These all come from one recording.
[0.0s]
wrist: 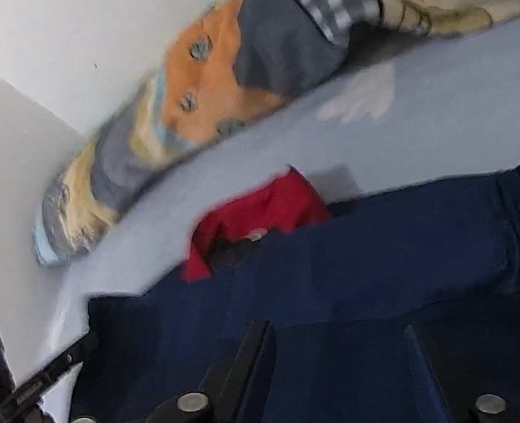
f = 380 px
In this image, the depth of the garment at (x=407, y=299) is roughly 18.2 centimeters.
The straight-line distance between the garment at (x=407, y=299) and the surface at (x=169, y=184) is 50.1 centimeters.
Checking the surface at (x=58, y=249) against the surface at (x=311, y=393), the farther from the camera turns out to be the surface at (x=58, y=249).
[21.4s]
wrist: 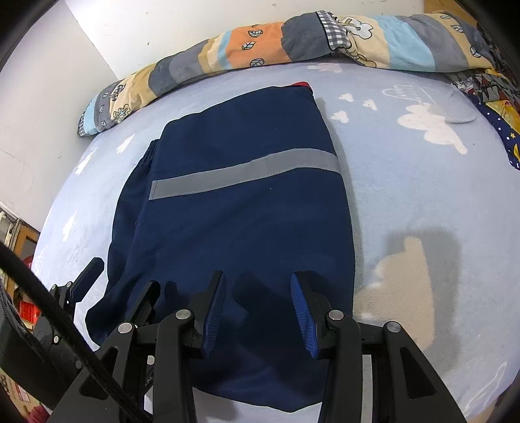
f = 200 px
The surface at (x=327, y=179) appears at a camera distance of 15.3 centimeters.
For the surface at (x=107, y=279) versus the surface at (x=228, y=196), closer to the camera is the surface at (x=228, y=196).
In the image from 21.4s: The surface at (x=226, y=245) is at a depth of 15.2 centimeters.
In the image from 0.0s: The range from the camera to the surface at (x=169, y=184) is 62.0 centimeters.
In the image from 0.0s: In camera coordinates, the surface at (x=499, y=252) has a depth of 14.9 centimeters.
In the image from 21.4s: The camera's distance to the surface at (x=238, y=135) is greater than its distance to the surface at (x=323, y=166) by 4.1 centimeters.
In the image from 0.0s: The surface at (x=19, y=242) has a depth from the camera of 112.6 centimeters.
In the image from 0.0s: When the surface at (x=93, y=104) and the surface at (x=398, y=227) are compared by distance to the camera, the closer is the surface at (x=398, y=227).
